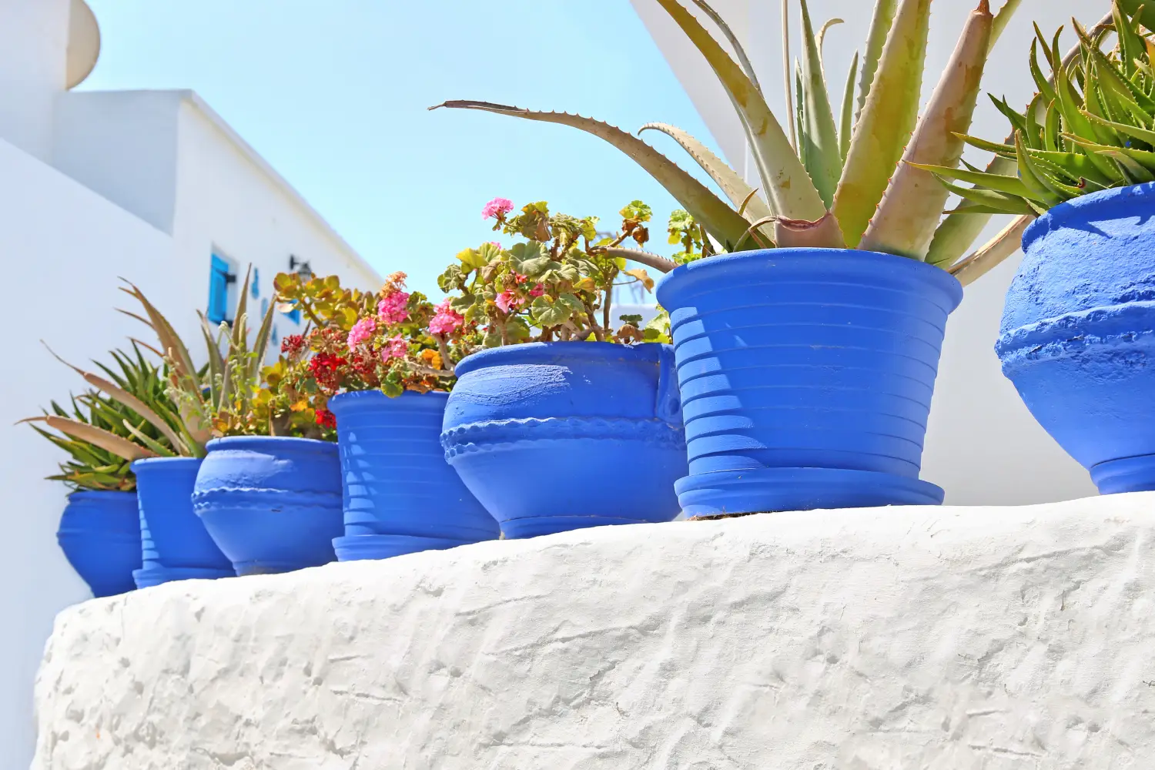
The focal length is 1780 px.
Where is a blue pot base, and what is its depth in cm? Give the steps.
Pixel: (801, 490)
Edge pixels: (676, 490), (942, 488)
Size in the image = √((942 - 676)² + (490 - 488)²) = 266 px
Actual size ≈ 26.6 cm
Distance from the camera = focal length × actual size / size in the image = 1780 × 26.6 / 266 = 178.0 cm
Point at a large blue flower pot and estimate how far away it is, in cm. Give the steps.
Pixel: (805, 378)
Edge pixels: (678, 481), (951, 276)
Size in the image = √((951 - 678)² + (481 - 276)²) = 341 px
Actual size ≈ 34.6 cm
Distance from the camera = focal length × actual size / size in the image = 1780 × 34.6 / 341 = 180.6 cm
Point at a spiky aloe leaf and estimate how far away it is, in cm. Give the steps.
Pixel: (648, 162)
Edge pixels: (443, 103), (745, 224)
Size in the image = √((745 - 443)² + (224 - 103)²) = 325 px
Actual size ≈ 35.3 cm
Distance from the camera = focal length × actual size / size in the image = 1780 × 35.3 / 325 = 193.3 cm
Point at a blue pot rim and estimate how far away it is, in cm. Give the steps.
Pixel: (801, 258)
Edge pixels: (665, 274), (956, 279)
Size in the image = √((956 - 665)² + (279 - 274)²) = 291 px
Actual size ≈ 29.6 cm
Distance from the camera = focal length × actual size / size in the image = 1780 × 29.6 / 291 = 181.1 cm
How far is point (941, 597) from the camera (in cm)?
156.2
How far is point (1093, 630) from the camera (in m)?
1.486
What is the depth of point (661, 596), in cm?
172.5
